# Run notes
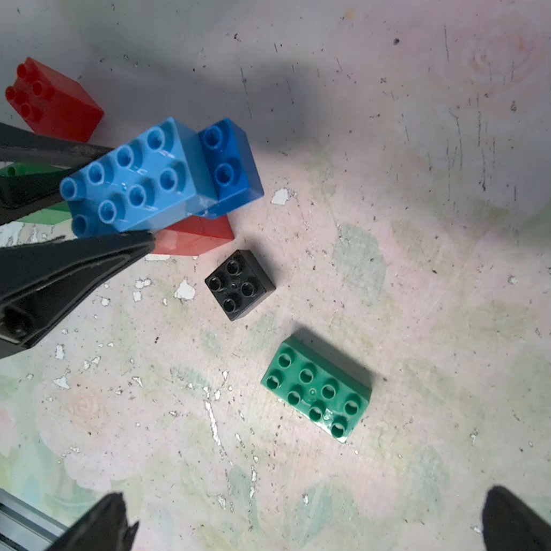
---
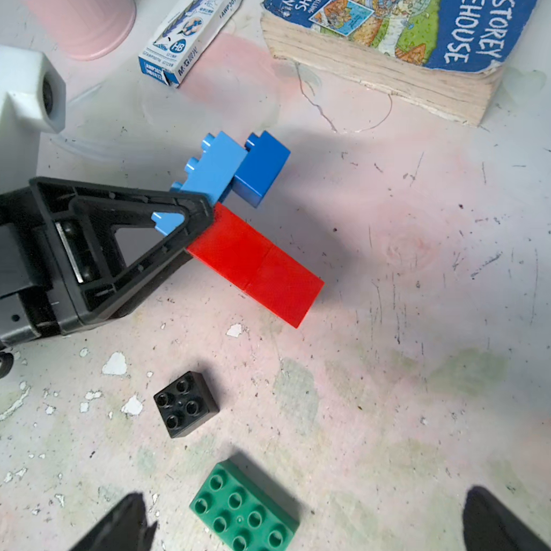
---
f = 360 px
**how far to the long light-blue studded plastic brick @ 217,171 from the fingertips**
6.2 inches

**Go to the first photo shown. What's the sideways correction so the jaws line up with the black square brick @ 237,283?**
Left by 1.6 inches

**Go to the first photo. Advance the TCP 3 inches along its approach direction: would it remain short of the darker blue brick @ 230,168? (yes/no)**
Yes

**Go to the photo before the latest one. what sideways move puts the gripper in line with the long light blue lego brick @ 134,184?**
Left by 2.7 inches

